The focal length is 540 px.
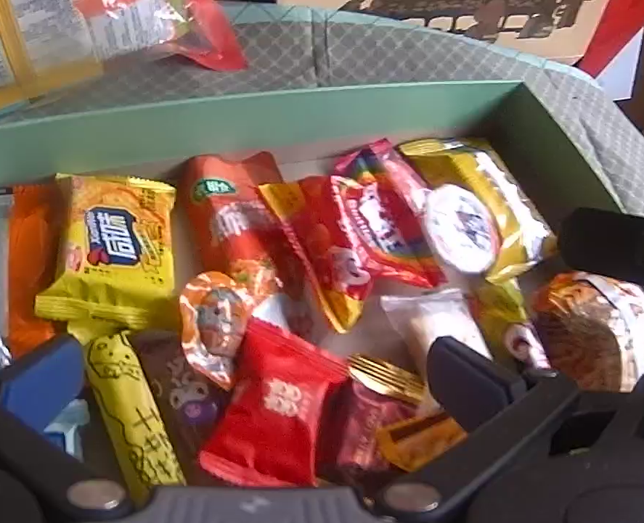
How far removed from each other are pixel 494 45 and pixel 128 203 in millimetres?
362

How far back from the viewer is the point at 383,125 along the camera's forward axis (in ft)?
1.07

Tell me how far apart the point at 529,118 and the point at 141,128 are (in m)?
0.25

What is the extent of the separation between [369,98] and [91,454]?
0.23 metres

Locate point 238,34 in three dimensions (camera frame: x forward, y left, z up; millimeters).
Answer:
(371, 59, 168)

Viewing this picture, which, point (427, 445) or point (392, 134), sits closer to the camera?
point (427, 445)

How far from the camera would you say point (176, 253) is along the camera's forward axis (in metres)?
0.26

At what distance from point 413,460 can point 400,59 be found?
11.85 inches

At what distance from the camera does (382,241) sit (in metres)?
0.28

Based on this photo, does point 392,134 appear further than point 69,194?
Yes

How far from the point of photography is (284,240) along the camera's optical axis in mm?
270

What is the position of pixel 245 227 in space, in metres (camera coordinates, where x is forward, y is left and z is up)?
(0.266, 0.038, 0.017)

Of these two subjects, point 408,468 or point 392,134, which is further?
point 392,134

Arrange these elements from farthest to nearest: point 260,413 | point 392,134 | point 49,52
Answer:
1. point 392,134
2. point 49,52
3. point 260,413

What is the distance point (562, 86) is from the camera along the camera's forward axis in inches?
17.90

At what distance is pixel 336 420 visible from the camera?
23.0 centimetres

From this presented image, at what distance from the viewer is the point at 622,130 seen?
0.44 metres

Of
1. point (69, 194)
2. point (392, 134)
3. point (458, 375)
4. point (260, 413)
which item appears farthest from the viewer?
point (392, 134)

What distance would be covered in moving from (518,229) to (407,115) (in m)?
0.10

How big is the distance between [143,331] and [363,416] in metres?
0.10

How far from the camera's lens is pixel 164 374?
8.57 inches

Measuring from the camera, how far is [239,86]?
351 millimetres

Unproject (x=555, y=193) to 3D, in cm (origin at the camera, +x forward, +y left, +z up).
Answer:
(33.2, -15.5, 4.1)
